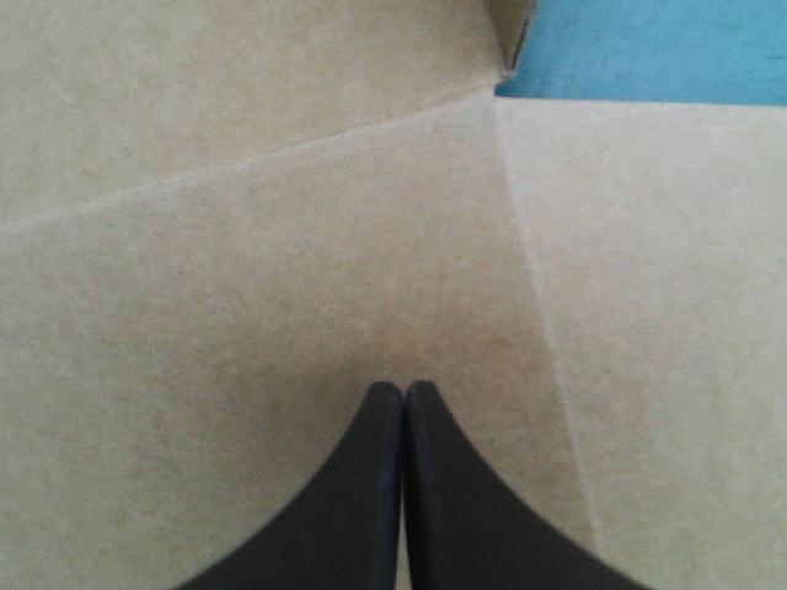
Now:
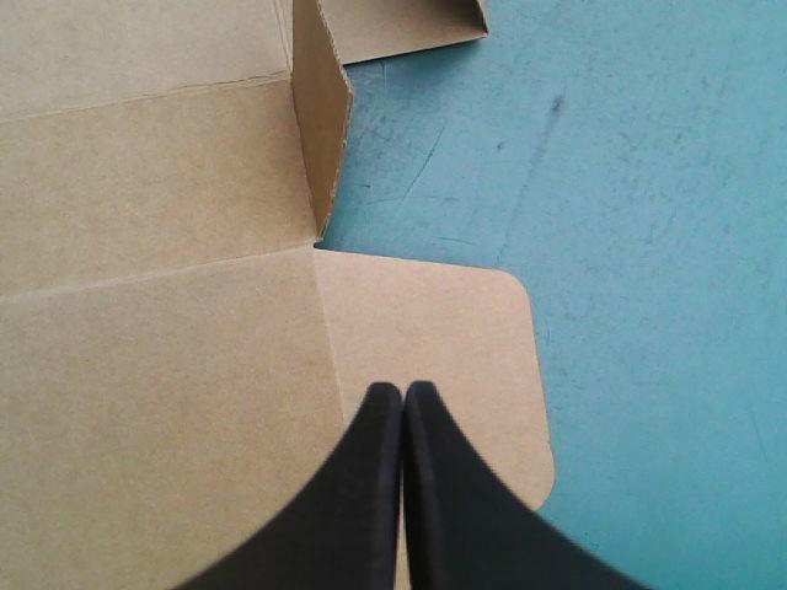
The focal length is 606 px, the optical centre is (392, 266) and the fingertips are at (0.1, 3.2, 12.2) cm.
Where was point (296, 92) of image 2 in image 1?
out of view
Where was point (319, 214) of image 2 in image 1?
[503, 18]
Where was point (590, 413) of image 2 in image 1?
out of view
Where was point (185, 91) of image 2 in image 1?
out of view
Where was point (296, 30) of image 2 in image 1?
out of view
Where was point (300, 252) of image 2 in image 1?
[467, 109]
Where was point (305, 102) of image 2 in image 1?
out of view
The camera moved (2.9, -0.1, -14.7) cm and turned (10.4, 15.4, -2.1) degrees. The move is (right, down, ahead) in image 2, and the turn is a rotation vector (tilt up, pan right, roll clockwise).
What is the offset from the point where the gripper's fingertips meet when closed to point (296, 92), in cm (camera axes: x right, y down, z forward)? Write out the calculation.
Same point in image 1: out of view, so can't triangulate
Depth by eye ≈ 29.9 cm
Right of the camera = (x - centre x) · depth / focal length = (296 - 392) · 29.9 / 606 = -4.7 cm
Down from the camera = (y - centre y) · depth / focal length = (92 - 266) · 29.9 / 606 = -8.6 cm
From the fingertips = (right, down, depth) - fingertips = (-4.7, -8.6, 29.9) - (0.1, 3.2, 12.2) = (-4.8, -11.8, 17.7) cm
Would closing now pinch that exact spot? no
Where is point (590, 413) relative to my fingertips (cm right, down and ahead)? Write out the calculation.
Same point in image 1: out of view, so can't triangulate
Depth by eye ≈ 31.8 cm
Right of the camera = (x - centre x) · depth / focal length = (590 - 392) · 31.8 / 606 = 10.4 cm
Down from the camera = (y - centre y) · depth / focal length = (413 - 266) · 31.8 / 606 = 7.7 cm
From the fingertips = (right, down, depth) - fingertips = (10.4, 7.7, 31.8) - (0.1, 3.2, 12.2) = (10.3, 4.5, 19.6) cm
Would closing now pinch that exact spot? no
